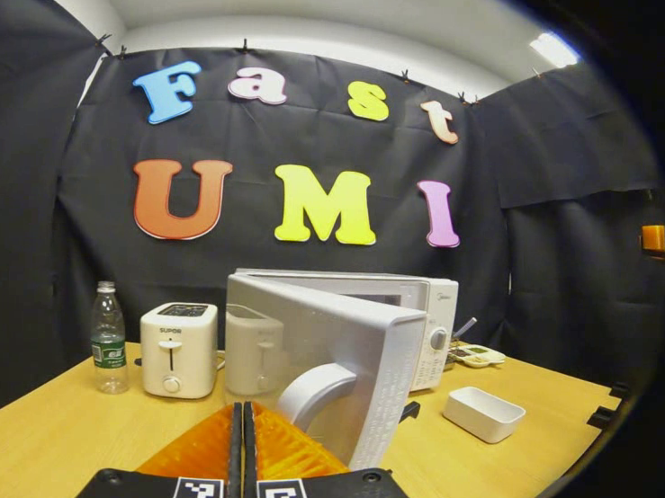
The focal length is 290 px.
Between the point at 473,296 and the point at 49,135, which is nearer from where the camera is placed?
the point at 49,135

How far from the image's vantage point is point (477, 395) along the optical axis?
371mm

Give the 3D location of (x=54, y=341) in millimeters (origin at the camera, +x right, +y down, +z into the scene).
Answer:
(-787, 295, 497)

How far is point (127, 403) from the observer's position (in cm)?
29.2

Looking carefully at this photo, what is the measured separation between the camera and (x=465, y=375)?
0.568 metres

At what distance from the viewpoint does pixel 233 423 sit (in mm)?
99

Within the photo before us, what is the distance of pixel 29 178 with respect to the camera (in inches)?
17.16

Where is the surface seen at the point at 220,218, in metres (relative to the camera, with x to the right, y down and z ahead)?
(-0.319, -0.105, 0.786)

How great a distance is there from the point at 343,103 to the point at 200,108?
1.765ft

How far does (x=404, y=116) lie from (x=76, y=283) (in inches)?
55.75

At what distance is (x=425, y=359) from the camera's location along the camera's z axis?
458 mm

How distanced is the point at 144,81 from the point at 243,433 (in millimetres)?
1227

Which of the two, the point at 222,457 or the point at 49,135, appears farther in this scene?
the point at 49,135

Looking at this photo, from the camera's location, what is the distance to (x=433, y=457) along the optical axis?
24.8 centimetres

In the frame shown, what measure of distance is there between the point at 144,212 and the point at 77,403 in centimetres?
63.2

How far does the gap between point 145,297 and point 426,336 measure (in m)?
0.712

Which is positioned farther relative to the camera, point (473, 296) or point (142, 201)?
point (473, 296)

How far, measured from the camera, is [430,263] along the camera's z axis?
3.337 ft

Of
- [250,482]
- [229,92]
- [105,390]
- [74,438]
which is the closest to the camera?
[250,482]

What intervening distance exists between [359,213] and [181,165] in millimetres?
596

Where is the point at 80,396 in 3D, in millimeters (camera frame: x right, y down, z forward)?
(-371, 260, 255)

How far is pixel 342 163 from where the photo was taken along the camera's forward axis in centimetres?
97.1

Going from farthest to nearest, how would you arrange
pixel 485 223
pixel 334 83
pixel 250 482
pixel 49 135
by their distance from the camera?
1. pixel 485 223
2. pixel 334 83
3. pixel 49 135
4. pixel 250 482
